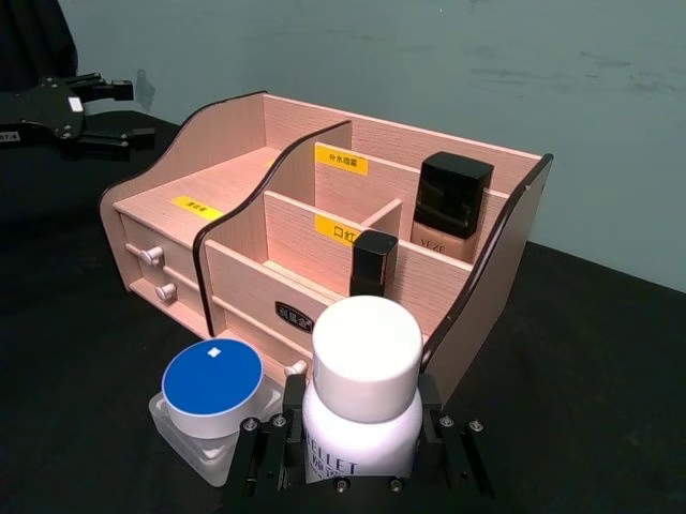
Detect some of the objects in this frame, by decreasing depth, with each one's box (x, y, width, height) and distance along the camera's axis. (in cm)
1. wooden desktop organizer: [101, 92, 451, 310], 30.2 cm
2. blue-lidded white jar: [162, 338, 102, 101], 22.2 cm
3. clear plastic container: [149, 376, 134, 111], 21.4 cm

